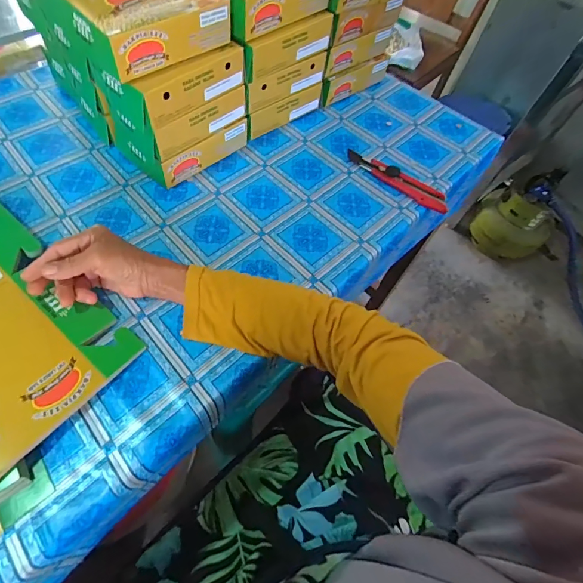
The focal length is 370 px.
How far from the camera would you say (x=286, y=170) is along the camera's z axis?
0.561m

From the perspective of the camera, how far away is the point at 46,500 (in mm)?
338

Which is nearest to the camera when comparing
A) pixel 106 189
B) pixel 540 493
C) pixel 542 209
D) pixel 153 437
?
pixel 540 493

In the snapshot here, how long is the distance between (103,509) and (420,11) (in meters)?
1.835

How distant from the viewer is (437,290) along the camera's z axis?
1.307 metres

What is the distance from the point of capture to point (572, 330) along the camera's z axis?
52.15 inches

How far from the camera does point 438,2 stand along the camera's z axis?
134.8cm

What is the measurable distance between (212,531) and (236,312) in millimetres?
418

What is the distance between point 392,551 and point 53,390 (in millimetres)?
318

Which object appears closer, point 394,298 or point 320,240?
point 320,240

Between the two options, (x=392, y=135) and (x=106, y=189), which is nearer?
(x=106, y=189)

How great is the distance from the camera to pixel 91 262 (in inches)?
14.67

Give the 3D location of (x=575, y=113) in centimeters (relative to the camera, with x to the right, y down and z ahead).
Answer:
(110.4, -70.4, 145.1)

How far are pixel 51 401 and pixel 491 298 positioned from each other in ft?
4.399

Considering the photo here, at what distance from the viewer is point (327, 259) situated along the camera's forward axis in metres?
0.490

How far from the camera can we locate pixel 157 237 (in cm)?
47.7

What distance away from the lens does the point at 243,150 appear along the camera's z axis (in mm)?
572

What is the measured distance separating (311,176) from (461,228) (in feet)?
3.571

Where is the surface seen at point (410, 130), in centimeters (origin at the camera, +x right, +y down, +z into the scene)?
(20.8, -28.6, 63.7)

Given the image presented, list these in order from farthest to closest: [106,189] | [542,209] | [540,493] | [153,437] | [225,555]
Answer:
[542,209] → [225,555] → [106,189] → [153,437] → [540,493]

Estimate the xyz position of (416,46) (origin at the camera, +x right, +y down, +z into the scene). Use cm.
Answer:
(46.2, -91.2, 130.2)

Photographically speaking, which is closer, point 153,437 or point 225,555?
point 153,437

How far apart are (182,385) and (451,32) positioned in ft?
5.466
